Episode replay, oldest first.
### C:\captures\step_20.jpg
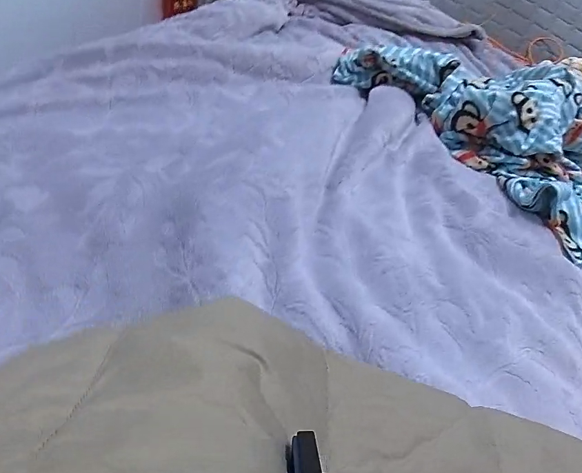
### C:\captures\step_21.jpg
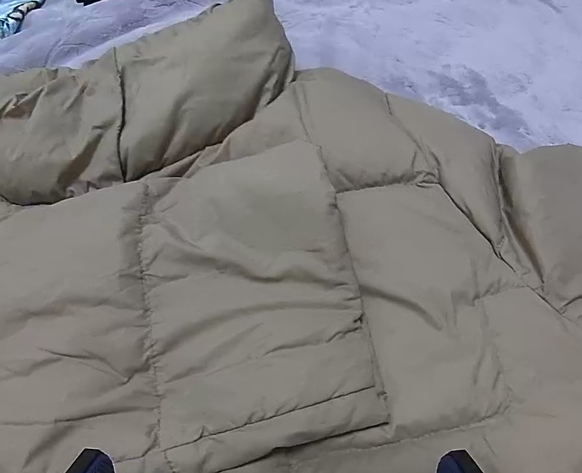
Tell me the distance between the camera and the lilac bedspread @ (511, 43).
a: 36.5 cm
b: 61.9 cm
a
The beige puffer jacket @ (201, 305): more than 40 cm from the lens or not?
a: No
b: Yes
a
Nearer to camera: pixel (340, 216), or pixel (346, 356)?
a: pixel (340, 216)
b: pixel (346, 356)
b
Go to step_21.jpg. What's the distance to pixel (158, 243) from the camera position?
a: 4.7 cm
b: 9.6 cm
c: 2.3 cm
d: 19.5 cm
d
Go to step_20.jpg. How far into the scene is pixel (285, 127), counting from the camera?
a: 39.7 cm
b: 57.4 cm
a
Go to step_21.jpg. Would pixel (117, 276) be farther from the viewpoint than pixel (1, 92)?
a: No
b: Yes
a
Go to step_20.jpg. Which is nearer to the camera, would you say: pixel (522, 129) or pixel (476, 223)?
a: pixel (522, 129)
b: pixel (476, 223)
b
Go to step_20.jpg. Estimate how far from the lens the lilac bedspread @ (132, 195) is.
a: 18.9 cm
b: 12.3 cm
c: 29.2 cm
c
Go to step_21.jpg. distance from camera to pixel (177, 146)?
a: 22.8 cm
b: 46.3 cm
a
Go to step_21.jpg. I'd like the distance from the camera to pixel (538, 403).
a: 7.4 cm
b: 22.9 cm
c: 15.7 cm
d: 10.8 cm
c
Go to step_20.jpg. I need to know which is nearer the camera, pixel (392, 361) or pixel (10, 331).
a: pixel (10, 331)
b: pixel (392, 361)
a
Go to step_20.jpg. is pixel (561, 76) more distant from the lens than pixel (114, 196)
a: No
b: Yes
b
